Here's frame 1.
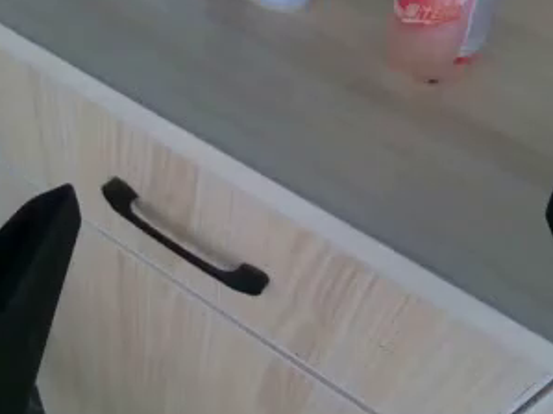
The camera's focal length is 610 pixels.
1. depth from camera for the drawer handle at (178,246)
40.6 centimetres.
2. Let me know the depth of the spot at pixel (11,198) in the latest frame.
Looks like 54.4 centimetres.
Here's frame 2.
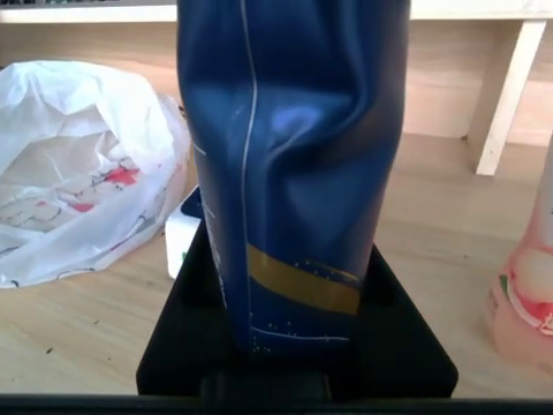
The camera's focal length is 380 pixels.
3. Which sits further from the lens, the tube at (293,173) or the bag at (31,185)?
That's the bag.
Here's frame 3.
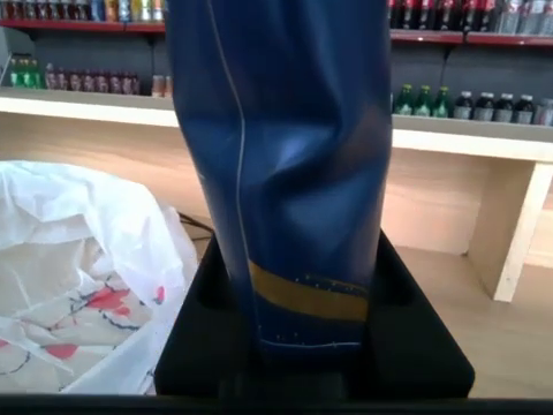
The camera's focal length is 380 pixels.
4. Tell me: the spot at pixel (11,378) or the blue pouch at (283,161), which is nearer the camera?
Going with the blue pouch at (283,161).
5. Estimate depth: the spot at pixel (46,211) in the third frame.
It's 39.8 centimetres away.
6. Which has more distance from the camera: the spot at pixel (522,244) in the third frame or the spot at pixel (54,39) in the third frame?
The spot at pixel (54,39) in the third frame is farther.
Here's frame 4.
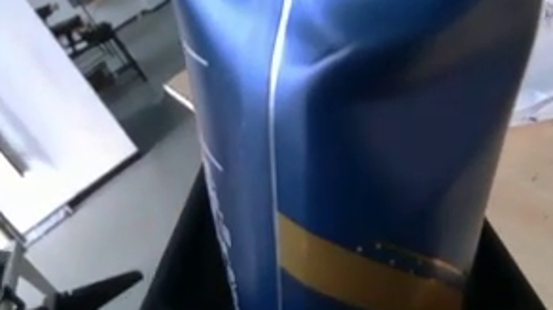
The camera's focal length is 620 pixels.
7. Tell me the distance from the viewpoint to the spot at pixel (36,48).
About 366.4 centimetres.
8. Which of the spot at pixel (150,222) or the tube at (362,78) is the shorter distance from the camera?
The tube at (362,78) is closest.
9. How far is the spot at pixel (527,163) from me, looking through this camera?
It's about 38.7 centimetres away.
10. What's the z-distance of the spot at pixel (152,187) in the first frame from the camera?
Roughly 39.6 centimetres from the viewpoint.
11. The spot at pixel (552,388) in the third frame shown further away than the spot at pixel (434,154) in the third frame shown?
no
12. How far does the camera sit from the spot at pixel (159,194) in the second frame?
Around 36.0 centimetres.
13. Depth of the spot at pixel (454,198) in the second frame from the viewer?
The depth is 40.2 centimetres.
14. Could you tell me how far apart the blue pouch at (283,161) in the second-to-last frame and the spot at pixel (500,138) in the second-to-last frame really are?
Estimated: 38.4 centimetres.
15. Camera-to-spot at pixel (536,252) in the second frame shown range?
Depth: 21.0 centimetres.
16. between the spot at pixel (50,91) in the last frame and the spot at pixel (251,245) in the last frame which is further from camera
That would be the spot at pixel (50,91) in the last frame.
